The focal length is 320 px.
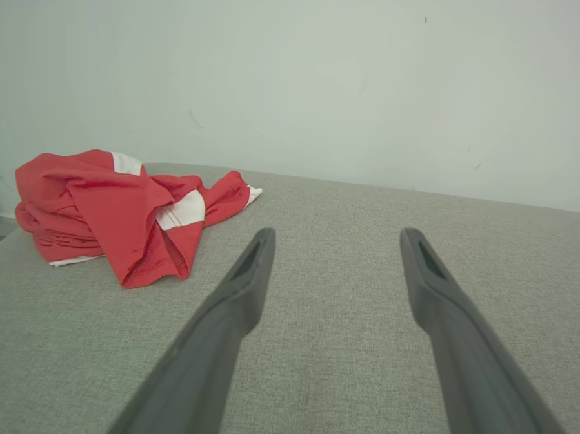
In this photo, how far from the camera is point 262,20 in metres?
0.509

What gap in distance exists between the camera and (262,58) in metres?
0.538

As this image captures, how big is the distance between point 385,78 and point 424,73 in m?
0.069

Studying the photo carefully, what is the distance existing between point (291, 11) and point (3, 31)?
0.507 m

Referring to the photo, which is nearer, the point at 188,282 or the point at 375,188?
the point at 188,282

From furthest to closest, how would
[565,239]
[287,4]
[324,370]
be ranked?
[287,4]
[565,239]
[324,370]

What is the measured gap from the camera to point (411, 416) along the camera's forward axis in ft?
0.649

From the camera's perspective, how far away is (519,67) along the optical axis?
48.4cm

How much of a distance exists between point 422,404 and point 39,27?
2.539 ft

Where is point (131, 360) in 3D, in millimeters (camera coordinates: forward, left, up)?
(229, 106, -97)

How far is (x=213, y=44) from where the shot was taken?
539mm

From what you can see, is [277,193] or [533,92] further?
[533,92]

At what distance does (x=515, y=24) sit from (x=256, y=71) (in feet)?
1.451

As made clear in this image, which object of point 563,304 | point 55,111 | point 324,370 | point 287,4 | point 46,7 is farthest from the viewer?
point 55,111

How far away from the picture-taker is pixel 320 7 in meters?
0.486

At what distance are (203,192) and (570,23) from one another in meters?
0.635

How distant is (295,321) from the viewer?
0.818 ft

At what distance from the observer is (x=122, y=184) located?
0.342 metres

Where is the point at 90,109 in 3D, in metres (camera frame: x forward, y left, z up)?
(0.627, 0.373, 0.204)

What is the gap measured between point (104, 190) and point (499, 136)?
0.630 m

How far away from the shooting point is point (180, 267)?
28.8cm

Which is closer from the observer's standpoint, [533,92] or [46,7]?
[533,92]

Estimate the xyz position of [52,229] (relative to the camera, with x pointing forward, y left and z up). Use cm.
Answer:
(29.5, 20.4, -1.1)
